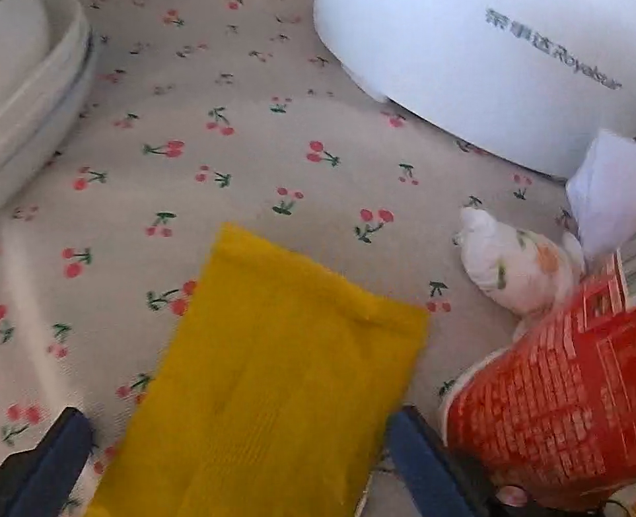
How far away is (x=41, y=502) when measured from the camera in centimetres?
6.3

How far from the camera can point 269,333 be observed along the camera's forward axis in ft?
0.39

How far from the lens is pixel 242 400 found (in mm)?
107

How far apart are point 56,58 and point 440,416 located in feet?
0.65

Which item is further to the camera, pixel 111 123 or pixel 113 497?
pixel 111 123

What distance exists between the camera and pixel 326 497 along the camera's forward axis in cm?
9.7

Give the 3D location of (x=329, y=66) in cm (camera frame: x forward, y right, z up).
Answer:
(21.4, 1.0, 10.9)

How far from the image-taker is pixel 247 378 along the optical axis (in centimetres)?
11.1

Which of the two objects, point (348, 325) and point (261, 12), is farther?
point (261, 12)

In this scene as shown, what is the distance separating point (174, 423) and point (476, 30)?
0.17 meters

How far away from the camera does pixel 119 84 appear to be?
18.7cm

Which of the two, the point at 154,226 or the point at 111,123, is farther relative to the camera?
the point at 111,123

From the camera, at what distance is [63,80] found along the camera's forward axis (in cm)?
13.3

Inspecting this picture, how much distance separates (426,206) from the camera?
167 mm

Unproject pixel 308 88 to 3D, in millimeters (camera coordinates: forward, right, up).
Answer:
(200, -2, 89)

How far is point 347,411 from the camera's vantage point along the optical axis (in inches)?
4.39

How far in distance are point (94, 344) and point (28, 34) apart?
13.0 centimetres

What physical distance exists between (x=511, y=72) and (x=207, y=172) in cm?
13.4

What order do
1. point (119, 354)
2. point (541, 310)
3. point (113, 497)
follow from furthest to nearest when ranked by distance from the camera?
point (541, 310)
point (119, 354)
point (113, 497)

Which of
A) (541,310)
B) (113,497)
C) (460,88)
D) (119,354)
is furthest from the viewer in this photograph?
(460,88)

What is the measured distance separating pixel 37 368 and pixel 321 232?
114mm

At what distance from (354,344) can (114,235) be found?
0.10 metres

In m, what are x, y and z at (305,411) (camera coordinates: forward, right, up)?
(0.109, -0.003, -0.042)
